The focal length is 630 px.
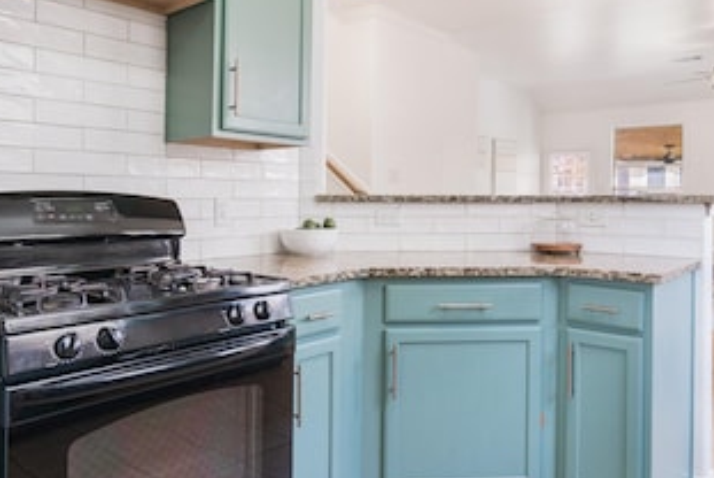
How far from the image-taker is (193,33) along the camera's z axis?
2.07 metres

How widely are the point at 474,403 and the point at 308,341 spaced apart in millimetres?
625

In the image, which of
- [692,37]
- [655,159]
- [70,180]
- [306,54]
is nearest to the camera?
[70,180]

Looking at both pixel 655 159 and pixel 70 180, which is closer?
pixel 70 180

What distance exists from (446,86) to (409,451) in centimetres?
454

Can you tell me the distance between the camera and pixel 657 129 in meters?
8.72

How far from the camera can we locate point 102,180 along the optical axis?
2.00m

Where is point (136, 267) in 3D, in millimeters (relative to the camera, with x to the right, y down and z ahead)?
(-677, 84, 1929)

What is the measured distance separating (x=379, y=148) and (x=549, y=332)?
336 centimetres

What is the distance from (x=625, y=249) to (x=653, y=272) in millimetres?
617

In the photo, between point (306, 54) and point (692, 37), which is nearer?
point (306, 54)

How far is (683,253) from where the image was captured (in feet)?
7.87

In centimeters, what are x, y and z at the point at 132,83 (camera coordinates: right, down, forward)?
(-75, -52, 206)

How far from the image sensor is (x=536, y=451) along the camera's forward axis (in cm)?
215

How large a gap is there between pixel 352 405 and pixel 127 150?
1.11m

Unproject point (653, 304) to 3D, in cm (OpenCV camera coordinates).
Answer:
(90, 20, 194)

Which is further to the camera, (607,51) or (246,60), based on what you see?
(607,51)

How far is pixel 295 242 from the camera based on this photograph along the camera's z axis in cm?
243

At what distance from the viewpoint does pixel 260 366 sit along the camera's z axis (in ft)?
5.34

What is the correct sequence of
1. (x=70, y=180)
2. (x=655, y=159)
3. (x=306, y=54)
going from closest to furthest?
(x=70, y=180) → (x=306, y=54) → (x=655, y=159)

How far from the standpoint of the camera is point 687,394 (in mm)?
2334

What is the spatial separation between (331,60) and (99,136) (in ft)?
12.1

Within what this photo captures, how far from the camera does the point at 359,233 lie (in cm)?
265
